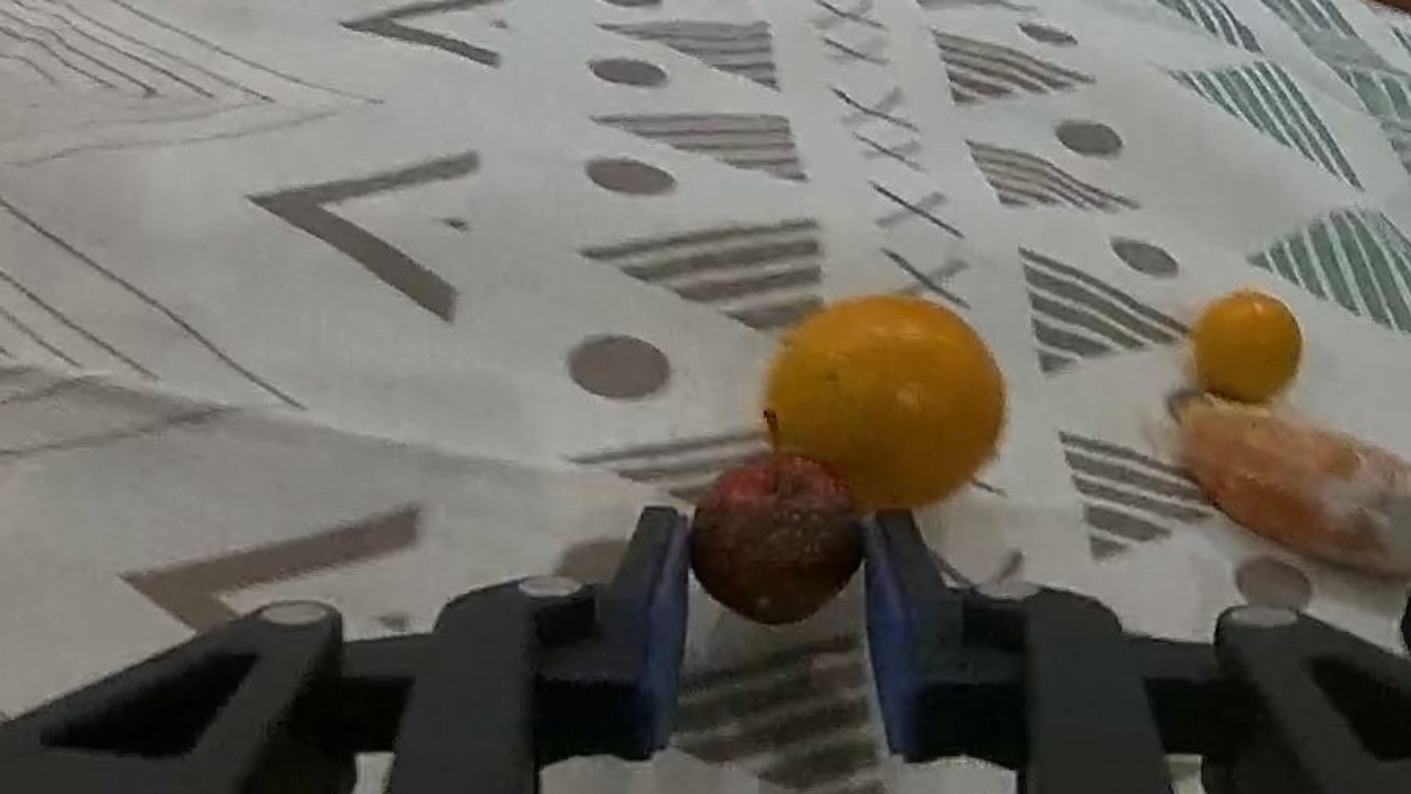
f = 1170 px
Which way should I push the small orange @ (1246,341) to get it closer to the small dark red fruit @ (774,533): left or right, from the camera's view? Left
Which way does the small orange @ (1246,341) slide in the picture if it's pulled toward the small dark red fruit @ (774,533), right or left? Left
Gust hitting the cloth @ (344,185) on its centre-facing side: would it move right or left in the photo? Left
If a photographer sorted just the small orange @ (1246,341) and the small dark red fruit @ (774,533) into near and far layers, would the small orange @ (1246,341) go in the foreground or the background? The background
